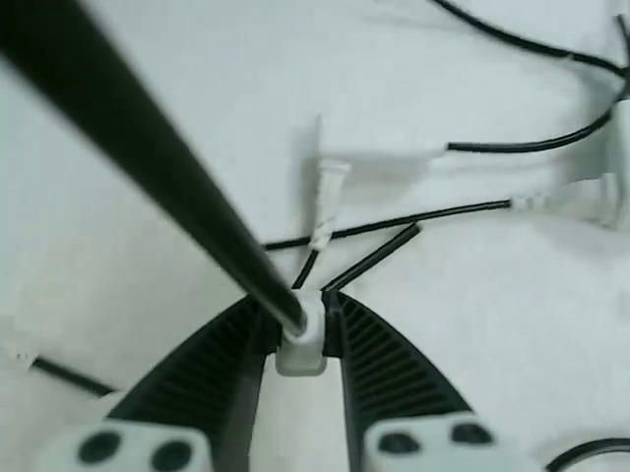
Q: distance from camera to the small white plug @ (300, 344)? Answer in a sentence.
A: The small white plug @ (300, 344) sits about 12.0 centimetres away.
Q: I need to know: is point (73, 181) over 49 centimetres from the camera?
A: No
Q: Which is farther away in this picture, point (383, 449) or point (47, 264)? Answer in a sentence.
A: I'd go with point (47, 264).
Q: From the camera, how far is point (99, 251)? Answer in a sentence.
A: That's 21.3 centimetres.
Q: Could you figure out which of point (28, 101) and the white block @ (379, 162) is farther away? Tell me briefly.
A: Point (28, 101).
Q: what is distance of point (316, 88) to the camera
Tell me briefly.
A: Approximately 23.6 centimetres.
